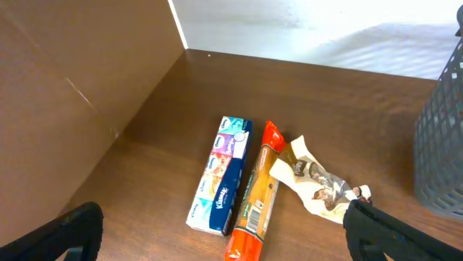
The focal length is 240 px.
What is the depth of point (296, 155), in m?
0.521
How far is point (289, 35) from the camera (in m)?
0.690
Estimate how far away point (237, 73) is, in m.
0.761
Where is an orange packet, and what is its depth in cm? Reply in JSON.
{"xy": [247, 240], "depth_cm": 40.9}
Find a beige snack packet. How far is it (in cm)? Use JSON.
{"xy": [325, 192], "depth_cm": 45.8}
